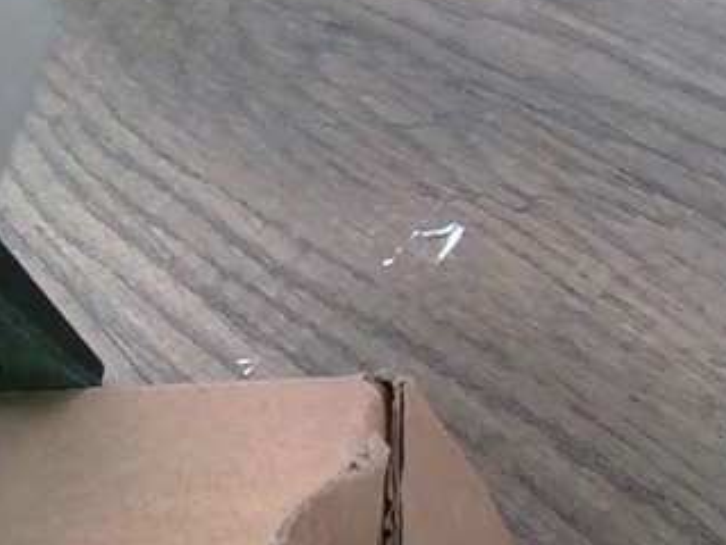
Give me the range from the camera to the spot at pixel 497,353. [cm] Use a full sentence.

Relative to the camera, the spot at pixel 497,353 sits at a depth of 22 centimetres.

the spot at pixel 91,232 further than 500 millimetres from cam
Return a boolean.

false

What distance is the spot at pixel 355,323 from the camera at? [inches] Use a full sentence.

Along the camera's viewing axis, the spot at pixel 355,323 is 9 inches out.

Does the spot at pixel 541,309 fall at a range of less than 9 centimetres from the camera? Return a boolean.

false

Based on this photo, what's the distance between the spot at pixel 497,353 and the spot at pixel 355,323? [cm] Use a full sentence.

Measured point to point, the spot at pixel 497,353 and the spot at pixel 355,323 are 4 centimetres apart.

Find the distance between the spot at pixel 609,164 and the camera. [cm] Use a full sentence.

From the viewpoint of this photo, the spot at pixel 609,164 is 23 centimetres away.

